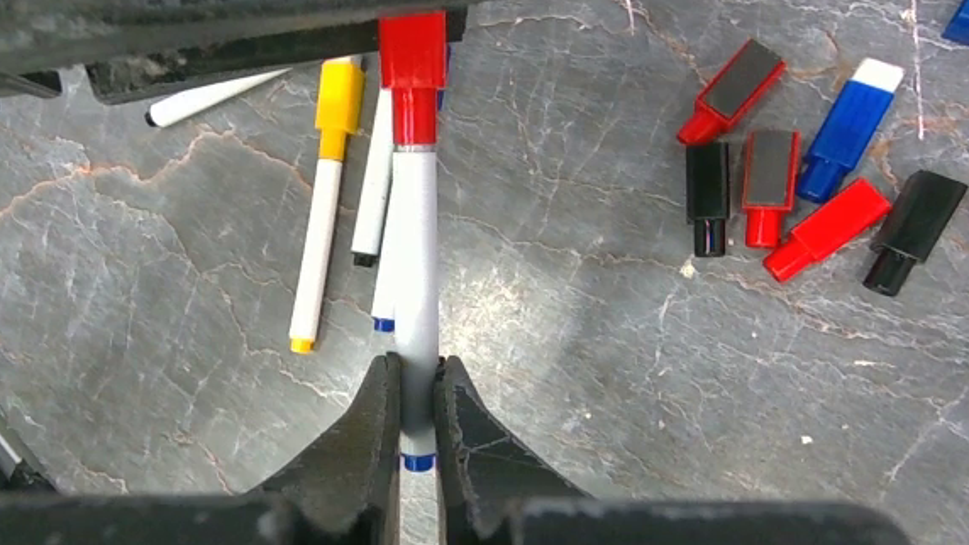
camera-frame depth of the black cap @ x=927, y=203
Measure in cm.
17.4 cm
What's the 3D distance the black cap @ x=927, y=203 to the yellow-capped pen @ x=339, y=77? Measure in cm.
18.6 cm
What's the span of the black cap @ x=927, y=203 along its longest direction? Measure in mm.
34 mm
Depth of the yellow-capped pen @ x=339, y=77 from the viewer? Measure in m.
0.239 m
